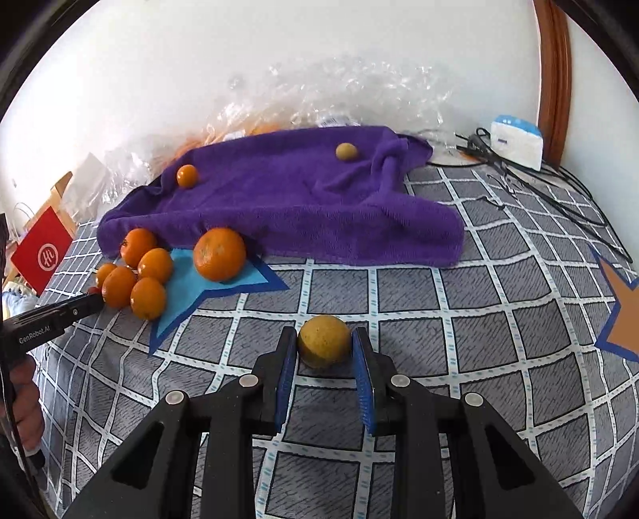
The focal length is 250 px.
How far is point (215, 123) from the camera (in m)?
0.377
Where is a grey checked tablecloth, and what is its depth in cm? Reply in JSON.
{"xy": [459, 359], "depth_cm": 10.9}
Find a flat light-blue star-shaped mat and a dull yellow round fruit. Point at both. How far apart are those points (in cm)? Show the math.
Flat light-blue star-shaped mat: pixel (192, 288), depth ≈ 17.3 cm
Dull yellow round fruit: pixel (324, 340), depth ≈ 11.0 cm
Offset in the image plane ≈ 10.5 cm
Depth offset = 17.3 - 11.0 = 6.3 cm
Straight-line distance = √(offset in the image plane² + depth offset²) = √(10.5² + 6.3²) = 12.2 cm
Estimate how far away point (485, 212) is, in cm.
17.8
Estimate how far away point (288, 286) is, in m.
0.162
